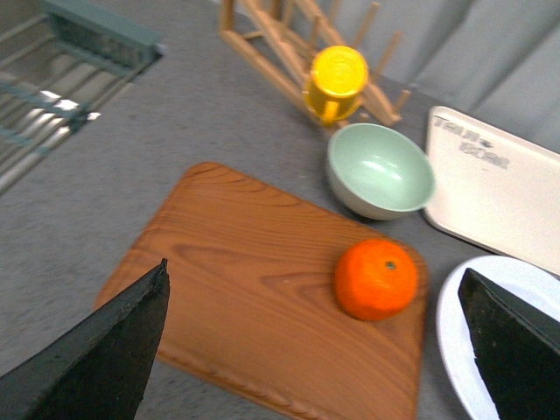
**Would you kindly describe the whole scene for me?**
A brown wooden board lies on a grey surface with a round orange fruit near its right side, and a pale green bowl sits at its far edge. A white plate and a flat whitish board are on the right, while a yellow cup rests by a wooden rack at the top and a grey-green wire rack is at the upper left. Dark gripper fingers show at the lower edges.

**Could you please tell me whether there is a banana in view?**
No, there isn't.

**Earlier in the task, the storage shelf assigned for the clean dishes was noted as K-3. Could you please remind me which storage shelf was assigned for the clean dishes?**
Shelf K-3.

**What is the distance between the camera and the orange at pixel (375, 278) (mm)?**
305 millimetres

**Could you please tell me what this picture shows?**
It shows a gripper's view of a grey surface with a wooden board holding an orange, surrounded by a green bowl, a white plate, a yellow cup and racks.

